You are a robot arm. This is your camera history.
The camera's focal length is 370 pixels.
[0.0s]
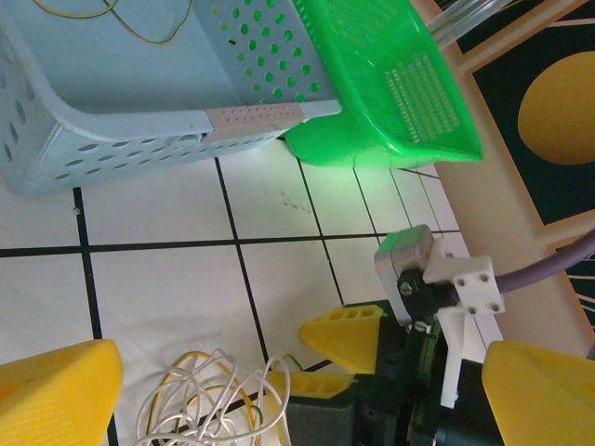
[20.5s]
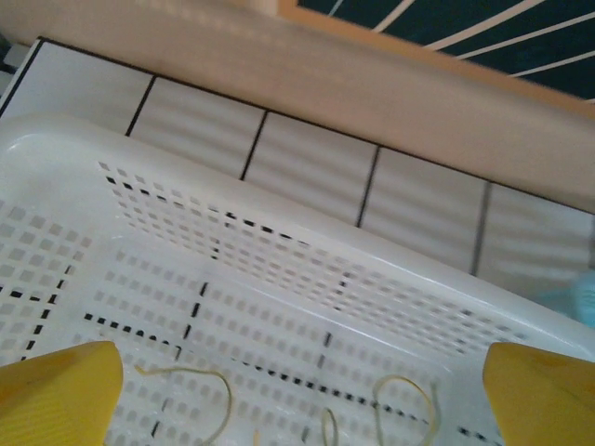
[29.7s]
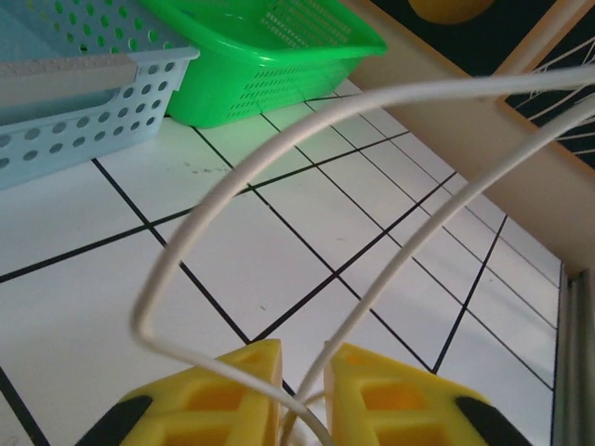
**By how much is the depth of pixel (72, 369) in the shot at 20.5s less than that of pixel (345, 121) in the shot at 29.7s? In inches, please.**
16.9 in

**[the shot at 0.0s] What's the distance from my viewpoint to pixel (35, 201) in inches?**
7.0 in

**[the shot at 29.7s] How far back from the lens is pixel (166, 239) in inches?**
9.2 in

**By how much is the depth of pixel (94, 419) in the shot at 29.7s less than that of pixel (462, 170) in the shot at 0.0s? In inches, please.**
21.2 in

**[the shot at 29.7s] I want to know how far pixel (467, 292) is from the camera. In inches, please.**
14.2 in

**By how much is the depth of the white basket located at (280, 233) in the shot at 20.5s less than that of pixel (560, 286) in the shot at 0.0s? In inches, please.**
15.8 in

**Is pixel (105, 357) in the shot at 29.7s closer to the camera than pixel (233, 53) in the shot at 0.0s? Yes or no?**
yes

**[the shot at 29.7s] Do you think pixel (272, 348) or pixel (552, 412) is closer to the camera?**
pixel (272, 348)

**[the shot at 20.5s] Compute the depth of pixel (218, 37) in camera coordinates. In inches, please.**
9.6 in

